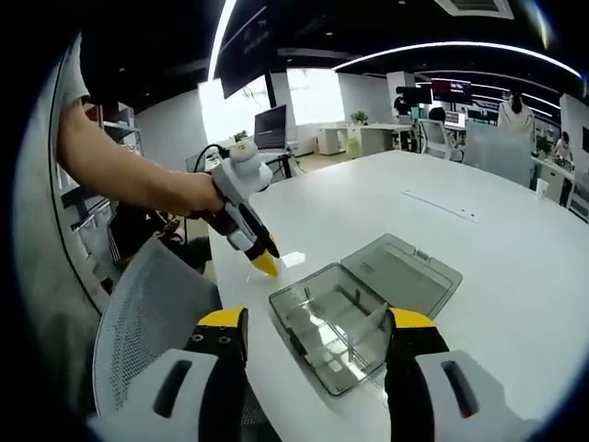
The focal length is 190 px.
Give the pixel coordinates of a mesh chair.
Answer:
(143,313)

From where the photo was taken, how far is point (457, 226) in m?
0.373

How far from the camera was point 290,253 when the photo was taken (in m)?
0.402

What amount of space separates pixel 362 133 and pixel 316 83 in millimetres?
2071

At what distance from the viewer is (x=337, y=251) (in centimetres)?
38.3

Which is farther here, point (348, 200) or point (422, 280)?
point (348, 200)

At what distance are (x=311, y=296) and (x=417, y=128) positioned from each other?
444.9 cm

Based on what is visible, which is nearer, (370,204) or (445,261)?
(445,261)

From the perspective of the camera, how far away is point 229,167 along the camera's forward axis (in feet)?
0.773

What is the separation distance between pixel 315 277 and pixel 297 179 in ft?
2.112

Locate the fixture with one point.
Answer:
(336,318)

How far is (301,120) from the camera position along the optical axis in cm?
436.4

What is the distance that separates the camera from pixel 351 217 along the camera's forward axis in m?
0.487

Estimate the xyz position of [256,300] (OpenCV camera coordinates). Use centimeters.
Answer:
(-9.0, 12.9, 30.1)

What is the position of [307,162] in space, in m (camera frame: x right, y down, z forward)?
(-0.045, -1.399, 4.253)

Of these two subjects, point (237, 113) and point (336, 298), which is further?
point (237, 113)

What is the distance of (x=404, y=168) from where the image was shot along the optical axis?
0.802 meters

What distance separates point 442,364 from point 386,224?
419 mm

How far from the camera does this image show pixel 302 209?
573 millimetres
